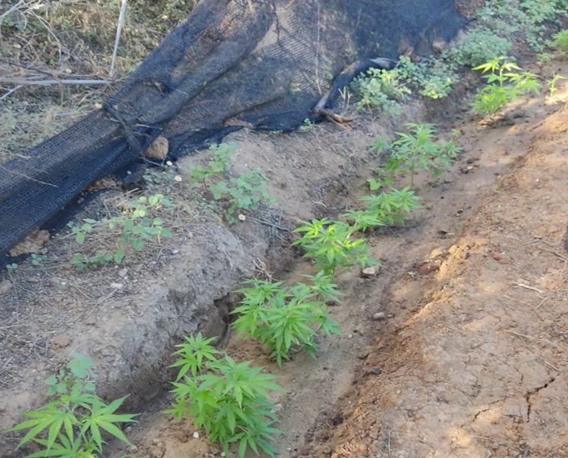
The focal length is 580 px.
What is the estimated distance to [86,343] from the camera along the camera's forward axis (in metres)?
3.28

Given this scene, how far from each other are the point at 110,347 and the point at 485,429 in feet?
6.75

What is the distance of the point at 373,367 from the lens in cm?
349

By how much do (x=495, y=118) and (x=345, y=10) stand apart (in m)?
2.02

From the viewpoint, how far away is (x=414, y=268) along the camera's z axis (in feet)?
14.2

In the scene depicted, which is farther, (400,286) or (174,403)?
(400,286)

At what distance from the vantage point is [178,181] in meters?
4.45

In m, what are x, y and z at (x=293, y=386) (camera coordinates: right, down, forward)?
(0.06, 0.96, 3.52)

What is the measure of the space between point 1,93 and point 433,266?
3536mm

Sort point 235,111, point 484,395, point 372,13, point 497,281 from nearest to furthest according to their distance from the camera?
point 484,395 < point 497,281 < point 235,111 < point 372,13

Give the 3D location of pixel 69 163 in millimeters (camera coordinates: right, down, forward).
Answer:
(-1421, -433, 3921)

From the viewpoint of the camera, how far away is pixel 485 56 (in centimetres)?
726

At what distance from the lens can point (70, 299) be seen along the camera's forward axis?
3.53 m

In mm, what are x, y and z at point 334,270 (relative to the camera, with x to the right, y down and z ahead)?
(380, 308, 4359)

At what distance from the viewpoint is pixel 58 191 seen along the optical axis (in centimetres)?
387

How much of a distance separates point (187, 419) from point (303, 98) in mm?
3501

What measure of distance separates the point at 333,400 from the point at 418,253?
1572 millimetres

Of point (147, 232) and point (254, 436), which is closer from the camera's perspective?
point (254, 436)

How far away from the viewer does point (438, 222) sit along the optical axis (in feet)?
16.2

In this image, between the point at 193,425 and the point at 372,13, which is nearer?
the point at 193,425

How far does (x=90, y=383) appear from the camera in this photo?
2680 mm

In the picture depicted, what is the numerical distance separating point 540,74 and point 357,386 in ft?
18.9

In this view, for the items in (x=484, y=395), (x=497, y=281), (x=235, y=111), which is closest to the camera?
(x=484, y=395)
